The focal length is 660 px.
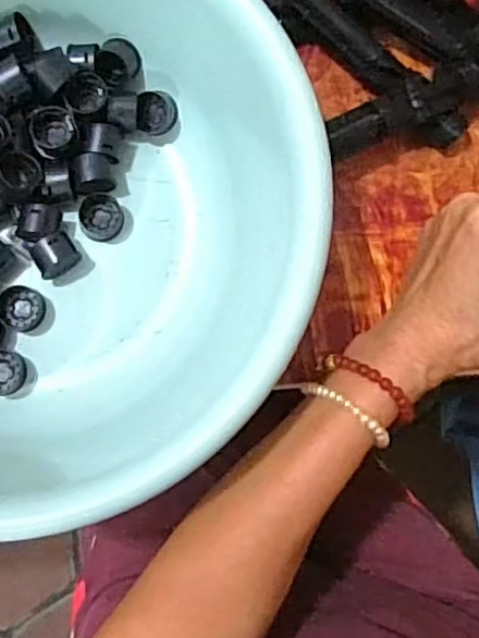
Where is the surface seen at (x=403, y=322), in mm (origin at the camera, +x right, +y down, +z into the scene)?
(77, 0, 339)

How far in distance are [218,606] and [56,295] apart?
18.0 cm

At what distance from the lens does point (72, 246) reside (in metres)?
0.36

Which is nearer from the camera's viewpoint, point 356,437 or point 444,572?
point 356,437

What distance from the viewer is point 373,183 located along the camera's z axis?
408 mm

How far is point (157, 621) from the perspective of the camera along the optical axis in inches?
12.38

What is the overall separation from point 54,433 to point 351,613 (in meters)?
0.20

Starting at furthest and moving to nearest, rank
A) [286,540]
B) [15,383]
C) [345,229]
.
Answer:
1. [345,229]
2. [15,383]
3. [286,540]

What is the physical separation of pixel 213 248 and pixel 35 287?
0.341ft

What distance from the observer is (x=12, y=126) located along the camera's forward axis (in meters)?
0.35

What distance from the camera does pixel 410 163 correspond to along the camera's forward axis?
0.41m

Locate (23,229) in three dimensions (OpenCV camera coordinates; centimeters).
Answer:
(-12.3, -5.1, 35.6)

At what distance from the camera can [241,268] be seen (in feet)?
1.19

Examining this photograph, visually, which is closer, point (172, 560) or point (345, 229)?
point (172, 560)

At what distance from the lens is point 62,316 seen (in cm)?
37.3

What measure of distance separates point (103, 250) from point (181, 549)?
0.17m

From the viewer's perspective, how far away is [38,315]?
367mm

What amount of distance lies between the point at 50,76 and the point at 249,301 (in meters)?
0.17

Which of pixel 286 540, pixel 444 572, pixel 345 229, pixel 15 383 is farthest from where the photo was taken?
pixel 444 572

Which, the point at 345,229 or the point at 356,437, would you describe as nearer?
the point at 356,437

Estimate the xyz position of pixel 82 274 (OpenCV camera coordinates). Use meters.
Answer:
(-0.093, -0.026, 0.374)

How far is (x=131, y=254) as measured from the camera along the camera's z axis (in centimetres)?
38.1
